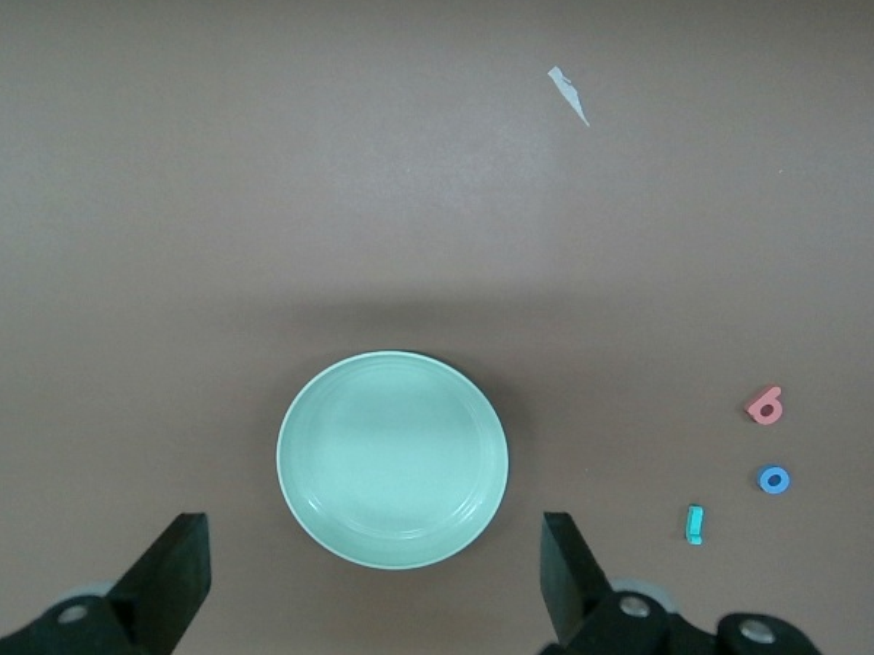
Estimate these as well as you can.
- How far is the fingertip position from the mint-green plate located at [394, 451]?
A: 3.9 cm B: 8.0 cm C: 16.5 cm D: 34.1 cm
- D
